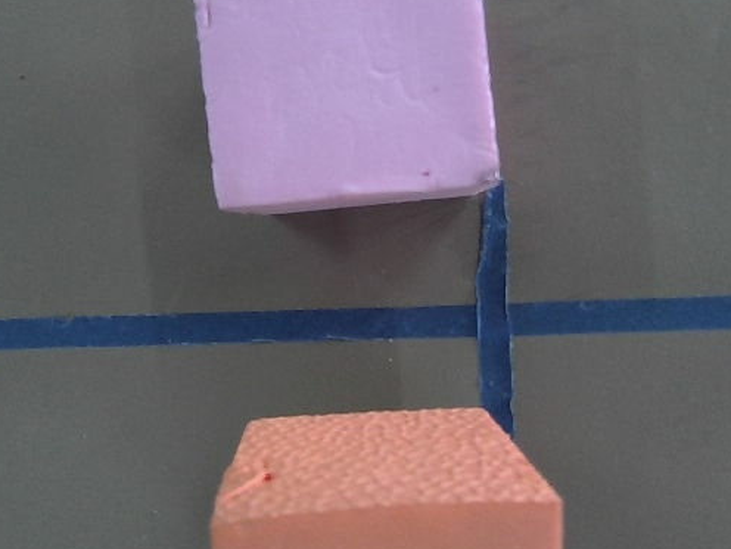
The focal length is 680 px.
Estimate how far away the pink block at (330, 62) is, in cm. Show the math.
Real size: about 6.1 cm
Opposite edges: (203, 76), (485, 46)
Size in pixels = sqrt((485 - 203)^2 + (76 - 46)^2) = 284 px
Depth = focal length * real size / size in pixels = 680 * 6.1 / 284 = 14.6 cm
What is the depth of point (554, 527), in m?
0.109
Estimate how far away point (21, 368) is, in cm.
21.9
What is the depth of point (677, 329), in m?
0.200
